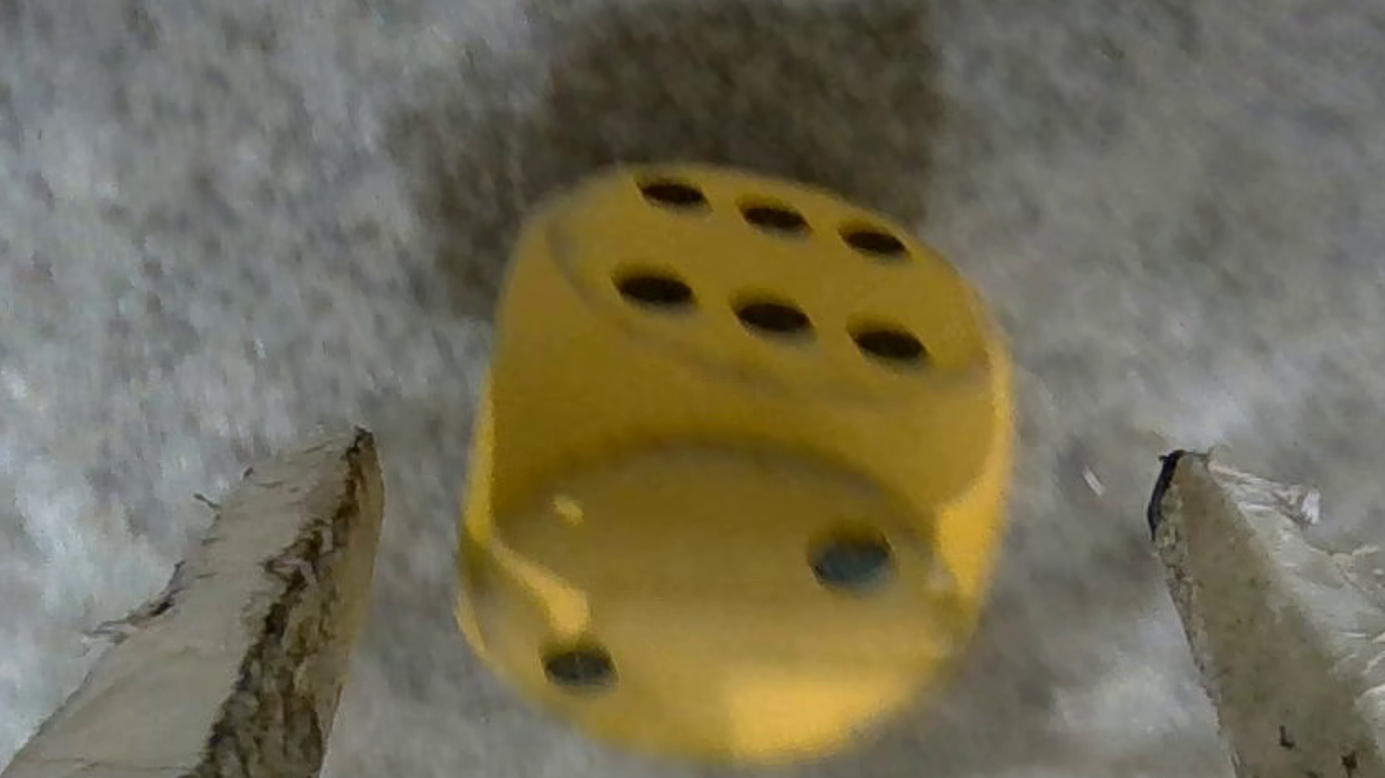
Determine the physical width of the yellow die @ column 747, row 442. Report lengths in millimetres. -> 51 millimetres
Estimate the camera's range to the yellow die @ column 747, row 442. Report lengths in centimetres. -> 9.6 centimetres
